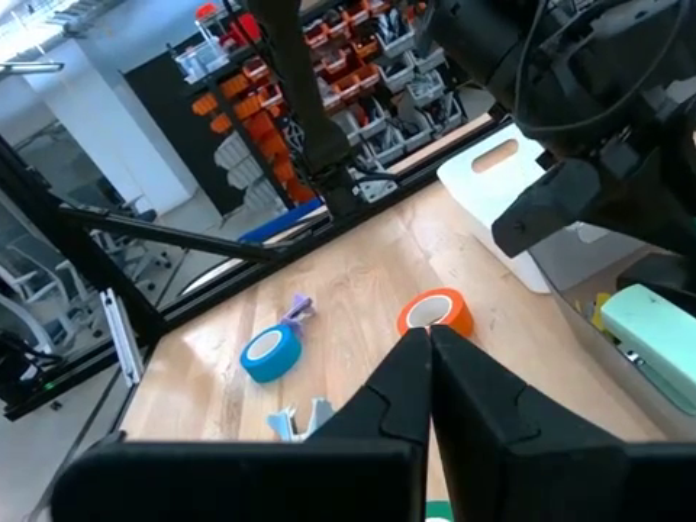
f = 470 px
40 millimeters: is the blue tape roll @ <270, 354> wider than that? Yes.
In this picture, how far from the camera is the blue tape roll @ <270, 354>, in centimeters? Estimated at 47.4 centimeters.
